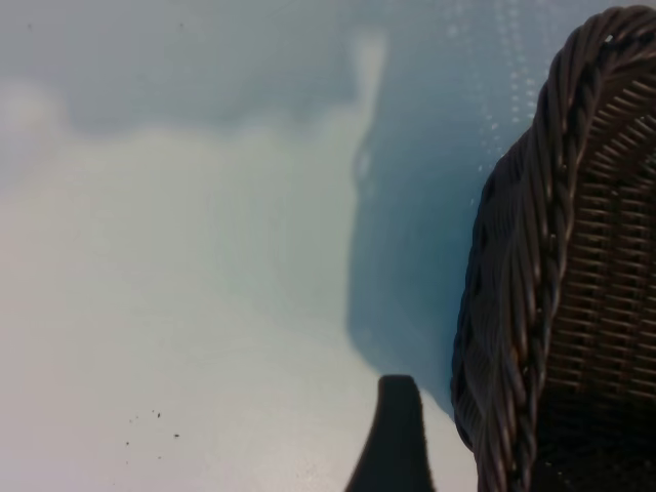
Does the spot at (526,418) lie beyond 400 millimeters of the camera?

no

Is the spot at (571,372) or the spot at (133,114) the nearer one?

Looks like the spot at (133,114).

Could you work out the distance between the spot at (133,114) and the spot at (526,418)?

Roughly 209 millimeters.

distance from camera to the spot at (612,403)?

That's 298 millimeters.

The spot at (399,74): less than 510 millimeters from camera?

yes

In this picture, how far from the camera is the spot at (375,175)?

276 millimeters.

Say how far the spot at (375,175) is from the spot at (399,74).

~55 millimeters

what is distance of the spot at (341,308) to the camera

That's 271 millimeters.

